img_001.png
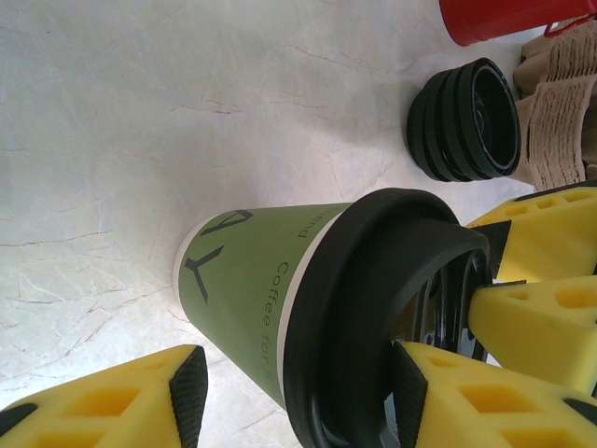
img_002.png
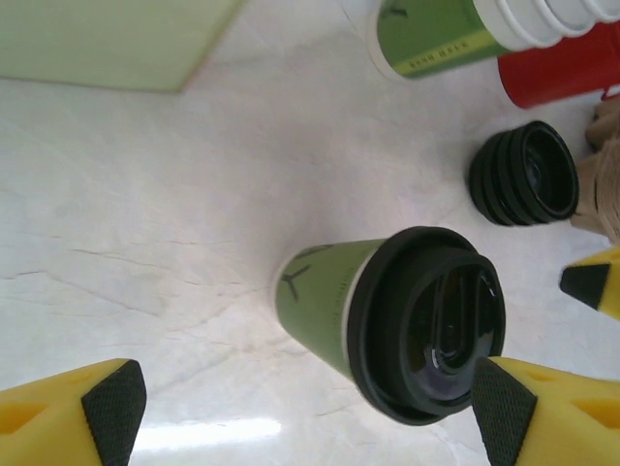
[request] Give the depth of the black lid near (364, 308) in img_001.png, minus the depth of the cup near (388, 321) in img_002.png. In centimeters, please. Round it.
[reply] -6 cm
